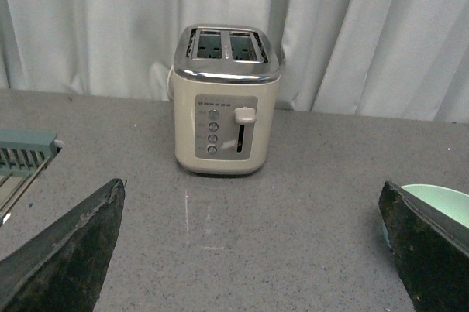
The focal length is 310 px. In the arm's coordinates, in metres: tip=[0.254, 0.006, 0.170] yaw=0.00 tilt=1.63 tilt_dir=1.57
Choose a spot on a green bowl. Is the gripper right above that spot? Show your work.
Green bowl: at (441, 201)
Spot straight below the gripper: below the picture
Gap right in the picture ≈ 0.287 m
Gap up in the picture ≈ 0.234 m
Picture right, in the arm's axes = (cos(yaw), sin(yaw)) = (cos(0.00), sin(0.00)) = (1.000, 0.000)
Picture up, in the arm's axes = (-sin(yaw), cos(yaw)) = (0.000, 1.000)
Move = gap right * picture right + gap up * picture up = 0.287 * (1.000, 0.000) + 0.234 * (0.000, 1.000) = (0.287, 0.234) m
Target = tip + move = (0.254, 0.006) + (0.287, 0.234) = (0.541, 0.240) m
Distance to move = sqrt(0.287^2 + 0.234^2) = 0.370 m
Lined up (within 0.02 m)? 0.370 >= 0.02, so no
